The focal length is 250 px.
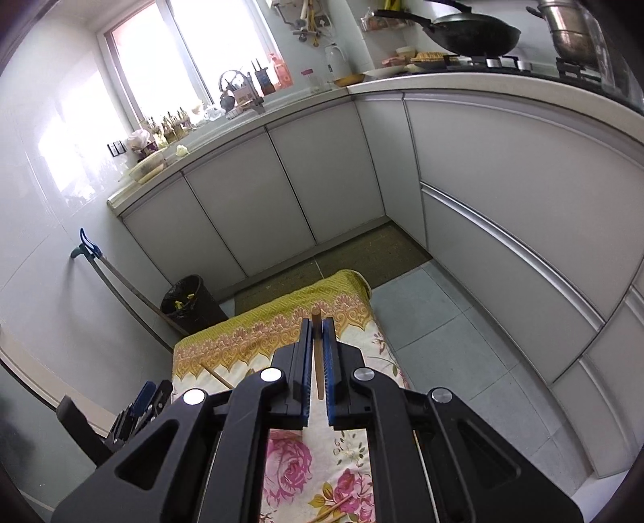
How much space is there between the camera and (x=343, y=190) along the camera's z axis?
1.159 meters

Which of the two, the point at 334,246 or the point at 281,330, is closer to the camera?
the point at 281,330

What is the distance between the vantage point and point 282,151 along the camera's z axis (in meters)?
0.979

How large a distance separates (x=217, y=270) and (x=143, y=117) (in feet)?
4.118

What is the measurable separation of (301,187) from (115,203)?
924mm

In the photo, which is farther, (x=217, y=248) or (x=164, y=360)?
(x=217, y=248)

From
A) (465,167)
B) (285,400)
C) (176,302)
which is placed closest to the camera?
(285,400)

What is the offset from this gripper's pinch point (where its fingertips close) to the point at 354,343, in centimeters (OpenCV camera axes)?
(8.3, 13.9, 41.3)

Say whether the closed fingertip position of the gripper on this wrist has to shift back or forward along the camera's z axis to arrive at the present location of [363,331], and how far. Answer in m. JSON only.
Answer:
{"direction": "forward", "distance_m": 0.430}

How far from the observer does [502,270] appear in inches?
21.53

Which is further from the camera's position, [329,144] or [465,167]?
[329,144]

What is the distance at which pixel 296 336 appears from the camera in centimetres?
61.1

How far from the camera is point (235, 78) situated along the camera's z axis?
1145 millimetres

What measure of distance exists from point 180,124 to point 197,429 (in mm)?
1738

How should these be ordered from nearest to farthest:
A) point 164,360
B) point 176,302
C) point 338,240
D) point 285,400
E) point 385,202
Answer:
point 285,400
point 164,360
point 176,302
point 385,202
point 338,240

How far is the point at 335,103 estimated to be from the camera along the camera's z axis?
905 millimetres

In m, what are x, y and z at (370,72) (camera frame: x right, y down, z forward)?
(0.252, -0.929, 0.905)

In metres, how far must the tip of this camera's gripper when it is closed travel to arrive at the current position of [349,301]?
0.516

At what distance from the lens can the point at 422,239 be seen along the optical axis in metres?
0.989

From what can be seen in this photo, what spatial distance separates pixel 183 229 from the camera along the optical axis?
1.044m

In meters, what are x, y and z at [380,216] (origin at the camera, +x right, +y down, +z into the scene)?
(0.341, -0.272, 1.306)

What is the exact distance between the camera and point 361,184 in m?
1.166

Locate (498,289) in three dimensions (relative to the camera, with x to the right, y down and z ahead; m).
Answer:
(0.538, 0.070, 0.591)

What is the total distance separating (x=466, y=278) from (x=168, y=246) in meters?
1.302

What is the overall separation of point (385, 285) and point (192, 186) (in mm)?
953

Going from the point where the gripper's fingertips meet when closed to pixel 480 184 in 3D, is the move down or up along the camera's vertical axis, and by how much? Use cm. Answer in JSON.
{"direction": "up", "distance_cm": 24.0}

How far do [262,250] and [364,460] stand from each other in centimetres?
105.1
